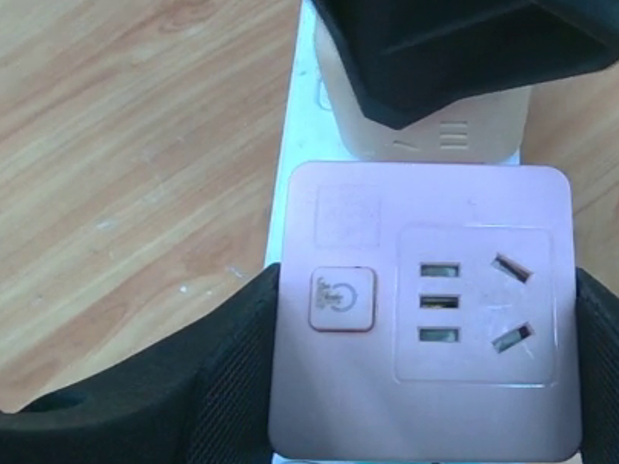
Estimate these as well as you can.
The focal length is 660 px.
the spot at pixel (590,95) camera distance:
240 mm
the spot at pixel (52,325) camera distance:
246 mm
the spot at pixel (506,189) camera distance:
129 mm
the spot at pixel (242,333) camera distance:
110 mm
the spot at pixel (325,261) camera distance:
132 mm
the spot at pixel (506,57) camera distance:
130 mm
